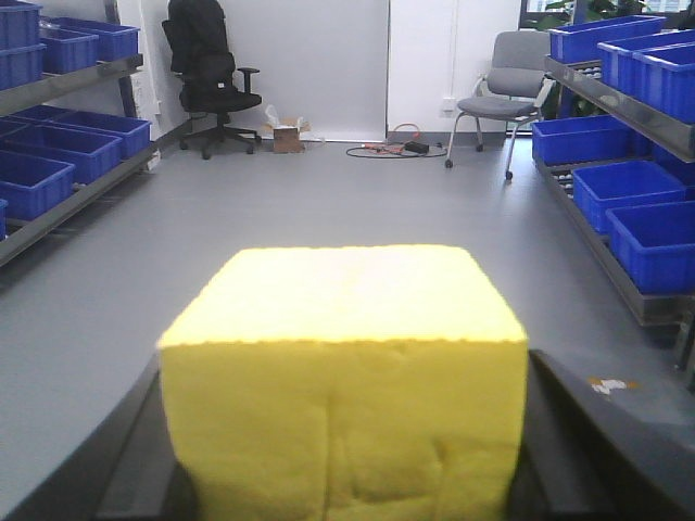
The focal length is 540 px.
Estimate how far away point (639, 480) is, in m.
0.068
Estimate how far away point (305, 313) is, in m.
0.082
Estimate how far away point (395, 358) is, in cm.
7.5
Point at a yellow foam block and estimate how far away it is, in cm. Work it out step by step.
Location: (344, 380)
Edges: (162, 382), (526, 382)
Apparent span = 526 - 162 = 364 px
Real span: about 5.2 cm
Distance = focal length * real span / apparent span = 540 * 5.2 / 364 = 7.7 cm
